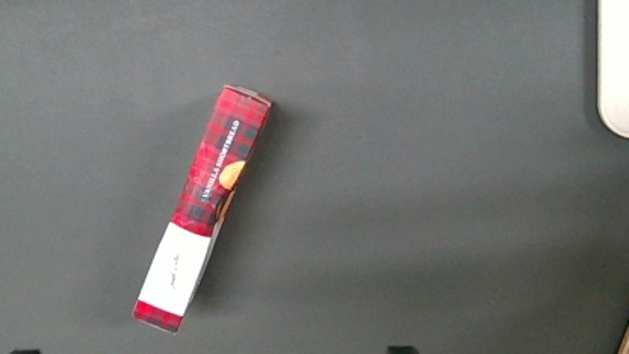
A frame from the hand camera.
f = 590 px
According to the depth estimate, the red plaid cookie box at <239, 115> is 0.475 meters from the camera.
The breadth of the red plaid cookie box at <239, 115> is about 0.040 meters.
